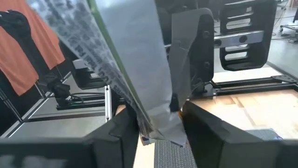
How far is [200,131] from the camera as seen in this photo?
81 millimetres

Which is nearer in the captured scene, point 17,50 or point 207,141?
point 207,141

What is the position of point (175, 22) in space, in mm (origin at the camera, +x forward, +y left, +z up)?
(126, -23, 51)

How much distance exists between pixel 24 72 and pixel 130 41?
2711mm

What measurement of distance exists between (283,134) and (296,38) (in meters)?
3.329

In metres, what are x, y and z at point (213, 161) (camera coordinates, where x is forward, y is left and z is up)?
(0.069, -0.030, -0.035)

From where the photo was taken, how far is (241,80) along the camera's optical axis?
25.95 inches

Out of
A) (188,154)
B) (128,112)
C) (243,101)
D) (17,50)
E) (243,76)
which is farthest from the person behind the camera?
(17,50)

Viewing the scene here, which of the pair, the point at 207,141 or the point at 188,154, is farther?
the point at 188,154

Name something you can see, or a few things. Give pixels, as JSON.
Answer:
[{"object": "silver-backed wrapper", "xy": [135, 65]}]

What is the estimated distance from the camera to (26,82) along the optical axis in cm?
216.7

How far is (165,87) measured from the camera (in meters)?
0.080

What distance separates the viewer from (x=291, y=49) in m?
2.466

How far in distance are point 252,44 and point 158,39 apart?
13.0 cm

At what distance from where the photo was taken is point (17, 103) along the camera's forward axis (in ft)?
6.513

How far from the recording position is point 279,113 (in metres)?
0.499

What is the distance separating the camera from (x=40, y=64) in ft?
1.733

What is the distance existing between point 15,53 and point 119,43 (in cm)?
266.1
